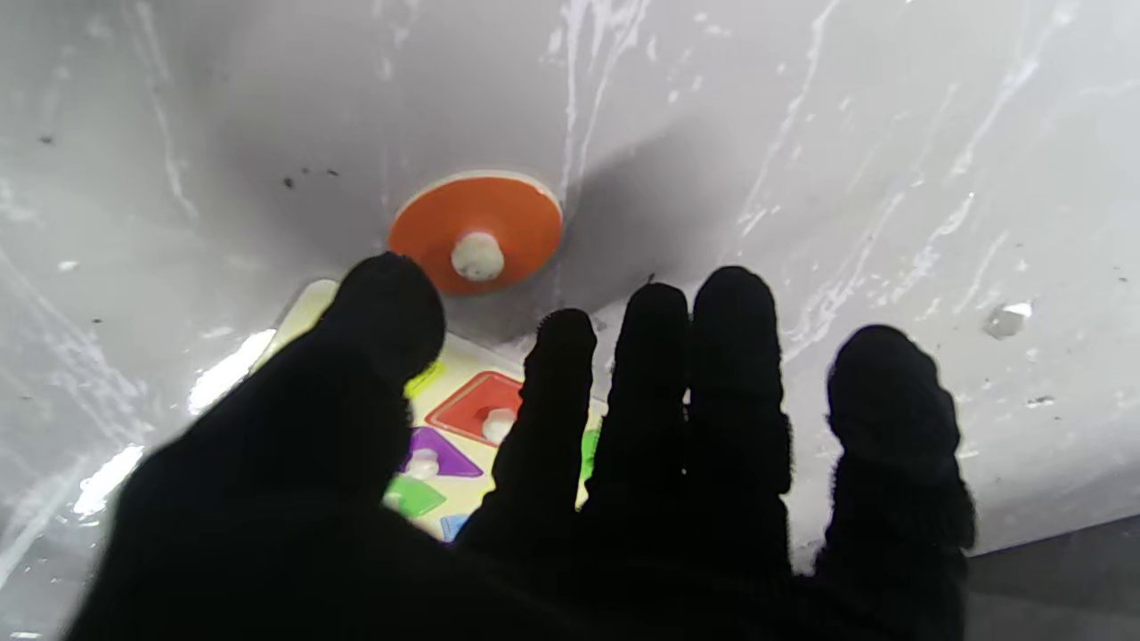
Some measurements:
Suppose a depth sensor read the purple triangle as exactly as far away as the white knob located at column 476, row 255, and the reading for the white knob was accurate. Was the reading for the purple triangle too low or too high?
too low
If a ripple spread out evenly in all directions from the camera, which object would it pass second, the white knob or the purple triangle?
the purple triangle
